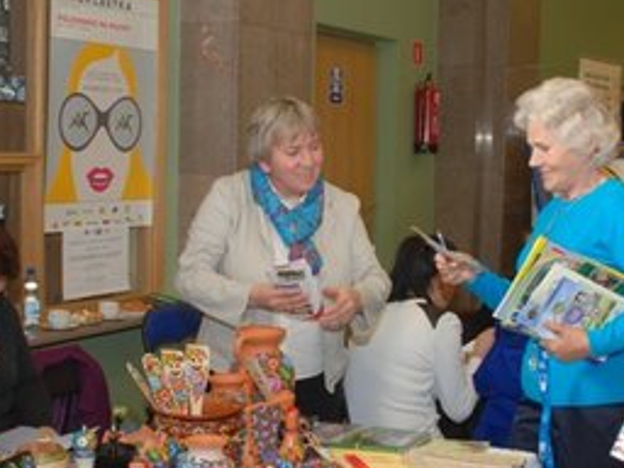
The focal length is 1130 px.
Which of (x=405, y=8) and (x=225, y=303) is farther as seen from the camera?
(x=405, y=8)

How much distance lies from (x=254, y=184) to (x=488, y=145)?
3539 millimetres

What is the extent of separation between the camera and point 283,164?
3.10m

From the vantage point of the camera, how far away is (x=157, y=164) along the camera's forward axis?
4379 millimetres

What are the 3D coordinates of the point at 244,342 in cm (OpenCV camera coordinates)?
(-14, 23, 239)

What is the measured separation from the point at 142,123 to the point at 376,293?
1.44 m

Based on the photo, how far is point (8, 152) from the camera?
384cm

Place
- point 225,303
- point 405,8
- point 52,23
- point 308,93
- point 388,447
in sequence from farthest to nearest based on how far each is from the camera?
point 405,8
point 308,93
point 52,23
point 225,303
point 388,447

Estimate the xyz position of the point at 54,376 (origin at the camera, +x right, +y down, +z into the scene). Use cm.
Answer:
(-75, 42, 332)

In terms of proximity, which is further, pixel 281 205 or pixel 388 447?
pixel 281 205

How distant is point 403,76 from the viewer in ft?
20.5

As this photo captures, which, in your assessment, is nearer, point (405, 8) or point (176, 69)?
point (176, 69)

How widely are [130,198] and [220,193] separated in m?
1.15

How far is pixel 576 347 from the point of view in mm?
2629

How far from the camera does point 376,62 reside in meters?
6.13

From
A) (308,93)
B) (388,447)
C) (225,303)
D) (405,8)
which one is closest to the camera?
(388,447)

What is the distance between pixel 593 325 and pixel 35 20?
2163 mm

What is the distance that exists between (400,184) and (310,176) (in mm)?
3200

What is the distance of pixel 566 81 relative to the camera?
289 cm

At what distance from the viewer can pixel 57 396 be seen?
3331mm

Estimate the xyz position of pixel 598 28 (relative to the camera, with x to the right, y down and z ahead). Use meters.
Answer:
(2.24, -1.60, 8.92)

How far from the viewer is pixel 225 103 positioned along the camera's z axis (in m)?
4.37

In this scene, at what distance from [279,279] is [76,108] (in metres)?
1.28
